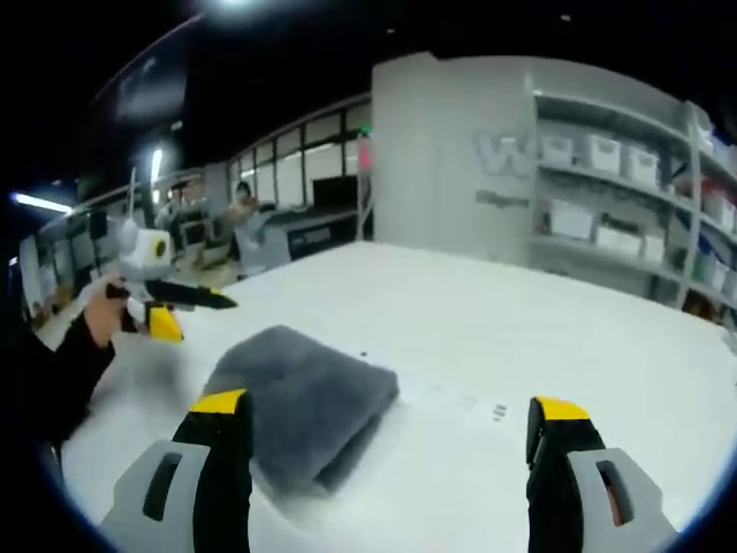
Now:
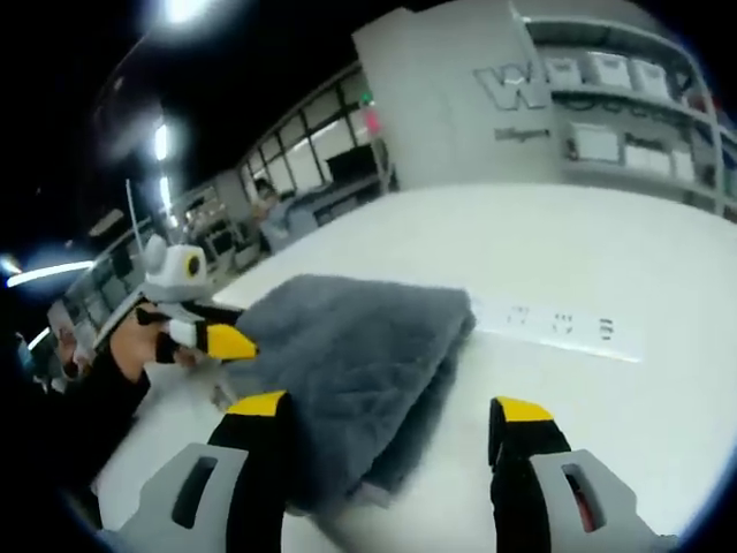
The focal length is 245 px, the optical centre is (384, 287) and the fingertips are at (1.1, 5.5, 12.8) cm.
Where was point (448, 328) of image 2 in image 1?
[377, 399]
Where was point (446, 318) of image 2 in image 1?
[377, 391]
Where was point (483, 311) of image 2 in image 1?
[408, 383]
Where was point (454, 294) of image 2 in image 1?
[387, 373]
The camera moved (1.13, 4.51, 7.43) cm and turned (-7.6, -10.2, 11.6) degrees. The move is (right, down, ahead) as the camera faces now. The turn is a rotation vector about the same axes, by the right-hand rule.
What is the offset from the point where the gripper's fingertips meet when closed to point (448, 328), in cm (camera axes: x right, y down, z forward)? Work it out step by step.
Match in image 1: (377, 399)
Lens distortion: too large to triangulate
Depth by eye ≈ 14.7 cm
Right of the camera ≈ 4.0 cm
Down from the camera ≈ 2.6 cm
Offset = (right, down, depth) − fingertips = (4.0, 2.6, 14.7) − (1.1, 5.5, 12.8) = (2.9, -2.9, 1.9) cm
Would the fingertips close on that exact spot? no
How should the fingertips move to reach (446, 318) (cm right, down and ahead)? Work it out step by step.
Match in image 1: (377, 391)
Lens distortion: too large to triangulate
Depth by eye ≈ 15.2 cm
Right of the camera = (x − centre x) × depth / focal length = (446 − 384) × 15.2 / 245 = 3.8 cm
Down from the camera = (y − centre y) × depth / focal length = (318 − 287) × 15.2 / 245 = 1.9 cm
Offset = (right, down, depth) − fingertips = (3.8, 1.9, 15.2) − (1.1, 5.5, 12.8) = (2.7, -3.6, 2.4) cm
Would the fingertips close on that exact spot? no
